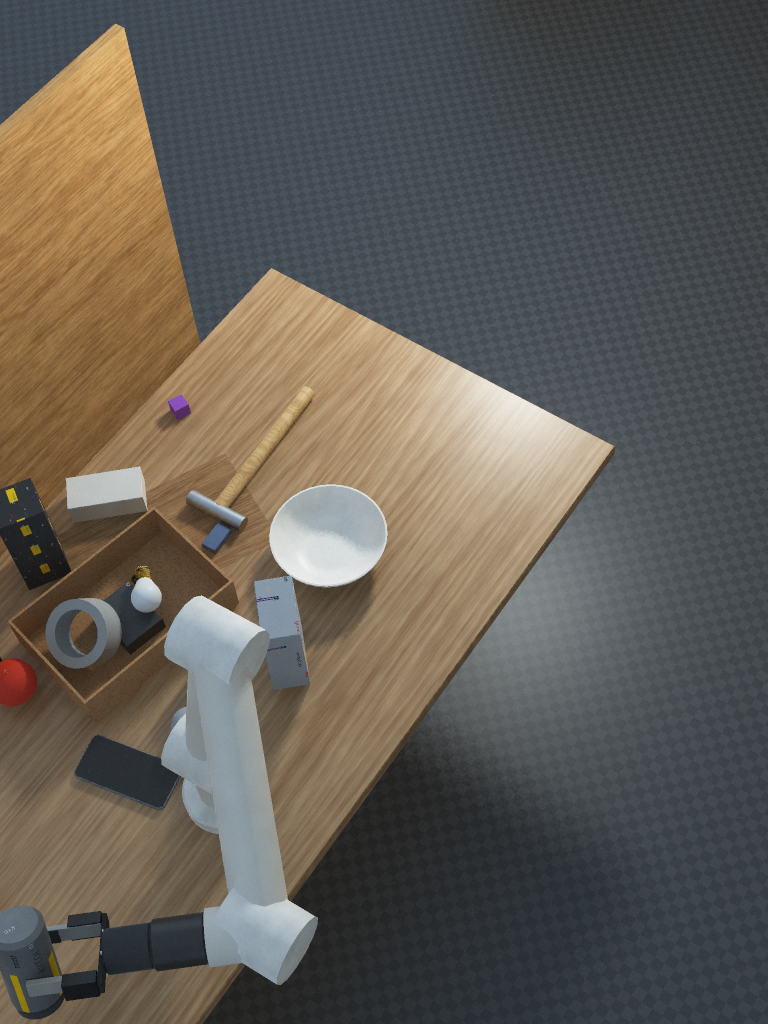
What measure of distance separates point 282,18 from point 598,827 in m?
2.471

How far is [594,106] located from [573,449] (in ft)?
5.419

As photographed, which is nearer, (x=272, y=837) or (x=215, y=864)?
(x=272, y=837)

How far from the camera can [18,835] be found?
7.013 feet

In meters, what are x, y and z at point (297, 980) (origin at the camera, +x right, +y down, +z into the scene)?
(-0.160, 0.865, 2.620)

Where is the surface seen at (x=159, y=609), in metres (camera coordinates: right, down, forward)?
(-0.368, 0.160, 2.326)

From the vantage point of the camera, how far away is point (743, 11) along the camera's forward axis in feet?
12.955

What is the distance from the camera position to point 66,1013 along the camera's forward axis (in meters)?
1.998

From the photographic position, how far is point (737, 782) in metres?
2.784

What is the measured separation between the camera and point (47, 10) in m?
4.069

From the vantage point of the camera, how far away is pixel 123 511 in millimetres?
2418

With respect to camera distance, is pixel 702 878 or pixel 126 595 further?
pixel 702 878

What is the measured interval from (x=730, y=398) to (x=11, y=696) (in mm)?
1822

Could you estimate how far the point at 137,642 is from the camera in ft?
7.460

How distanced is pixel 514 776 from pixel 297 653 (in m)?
0.826

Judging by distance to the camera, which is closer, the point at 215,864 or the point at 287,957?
the point at 287,957

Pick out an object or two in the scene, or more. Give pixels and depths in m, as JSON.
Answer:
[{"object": "phone", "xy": [127, 772], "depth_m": 2.174}, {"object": "hammer", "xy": [249, 468], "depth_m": 2.438}]

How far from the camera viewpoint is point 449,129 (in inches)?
147.81
